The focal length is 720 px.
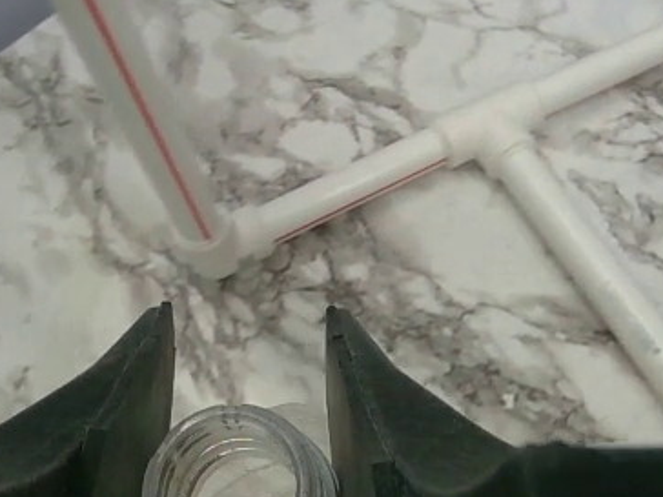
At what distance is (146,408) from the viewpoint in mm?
109

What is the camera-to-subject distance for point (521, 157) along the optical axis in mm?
423

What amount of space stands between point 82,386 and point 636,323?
33.1 centimetres

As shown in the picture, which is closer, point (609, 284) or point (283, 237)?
point (609, 284)

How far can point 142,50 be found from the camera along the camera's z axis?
0.273m

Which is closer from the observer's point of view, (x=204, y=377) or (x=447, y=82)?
(x=204, y=377)

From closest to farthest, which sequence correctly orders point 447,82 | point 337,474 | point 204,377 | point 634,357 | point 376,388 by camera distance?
1. point 376,388
2. point 337,474
3. point 634,357
4. point 204,377
5. point 447,82

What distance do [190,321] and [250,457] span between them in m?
0.306

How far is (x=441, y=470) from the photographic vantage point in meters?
0.071

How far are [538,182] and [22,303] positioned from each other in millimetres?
322

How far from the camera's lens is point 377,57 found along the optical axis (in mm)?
511

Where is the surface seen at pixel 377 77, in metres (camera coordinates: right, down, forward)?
(0.032, -0.120, 0.501)

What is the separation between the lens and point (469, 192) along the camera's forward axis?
448 millimetres

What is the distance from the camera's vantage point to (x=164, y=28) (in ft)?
1.795

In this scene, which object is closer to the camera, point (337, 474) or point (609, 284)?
point (337, 474)

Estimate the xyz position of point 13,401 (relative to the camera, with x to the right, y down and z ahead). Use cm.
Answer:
(-18.7, 9.0, 40.8)

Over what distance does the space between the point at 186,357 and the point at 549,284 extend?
0.212 metres

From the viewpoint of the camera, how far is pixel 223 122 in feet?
1.623

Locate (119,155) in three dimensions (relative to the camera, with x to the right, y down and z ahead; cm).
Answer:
(-14.9, -6.5, 49.0)

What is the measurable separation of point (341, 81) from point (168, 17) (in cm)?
15.8

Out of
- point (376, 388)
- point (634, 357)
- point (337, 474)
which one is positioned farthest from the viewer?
point (634, 357)

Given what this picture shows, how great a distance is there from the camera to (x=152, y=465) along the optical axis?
11.2cm

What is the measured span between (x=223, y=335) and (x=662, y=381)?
233 mm
